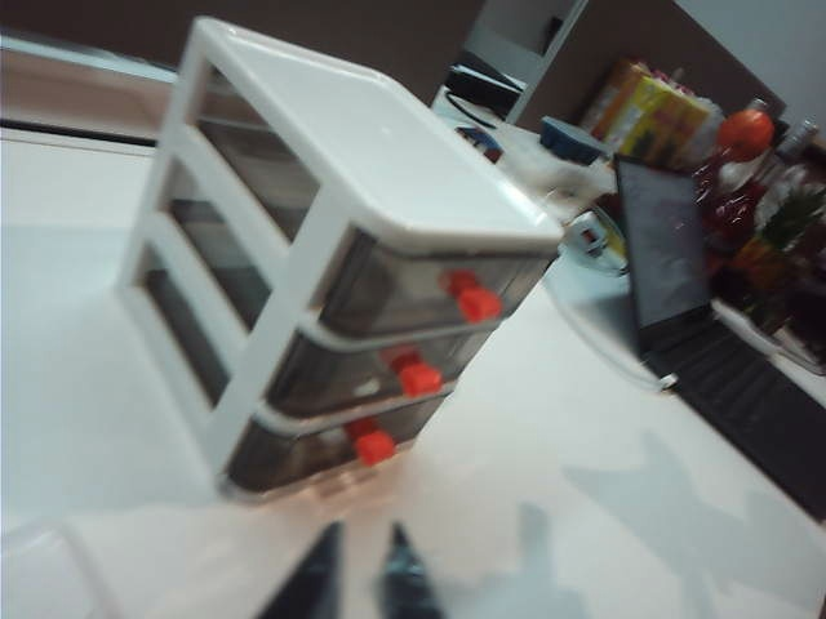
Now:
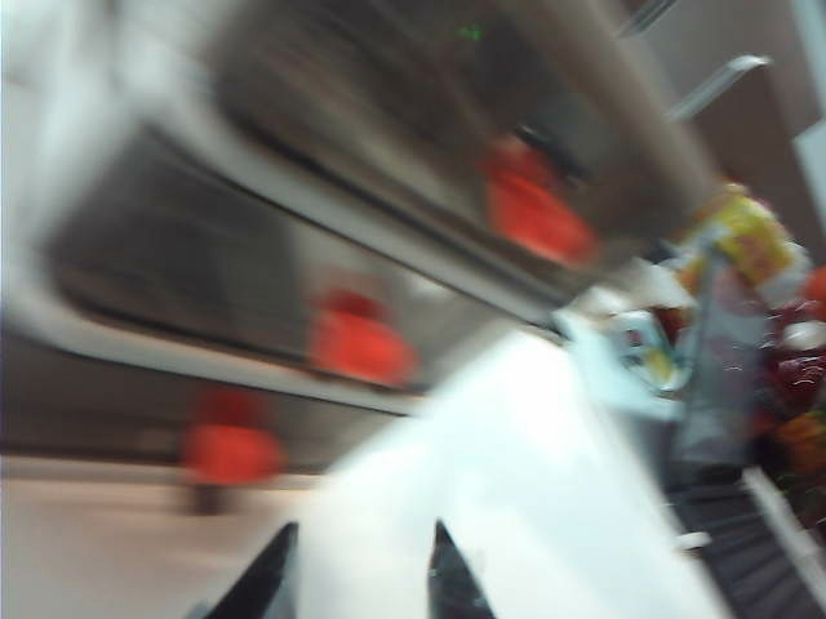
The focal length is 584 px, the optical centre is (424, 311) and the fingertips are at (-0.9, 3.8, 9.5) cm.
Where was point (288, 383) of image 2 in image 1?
[386, 407]
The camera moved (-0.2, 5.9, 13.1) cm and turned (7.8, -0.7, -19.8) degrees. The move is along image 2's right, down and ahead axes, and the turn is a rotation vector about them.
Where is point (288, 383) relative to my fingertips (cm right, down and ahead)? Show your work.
Match in image 1: (386, 407)
Lens distortion: small
Without the rotation = (386, 407) rotated by (-7.8, 0.7, 19.8) degrees = (347, 471)
Shift in y = 471 - 383 = 88 px
Pixels from centre = 471 - 311 = 160 px
Depth = (focal length * move down - pixels from centre * move ahead) / shift = (584 * 5.9 - 160 * 13.1) / 88 = (3445.6 - 2096) / 88 = 1349.6 / 88 = 15.3 cm
Right of the camera = (x - centre x) * depth / focal length = (288 - 424) * 15.3 / 584 = -3.6 cm
Down from the camera = (y - centre y) * depth / focal length = (383 - 311) * 15.3 / 584 = 1.9 cm
From the fingertips = (right, down, depth) - fingertips = (-3.6, 1.9, 15.3) - (-0.9, 3.8, 9.5) = (-2.7, -1.9, 5.8) cm
Would the fingertips close on that exact spot? no
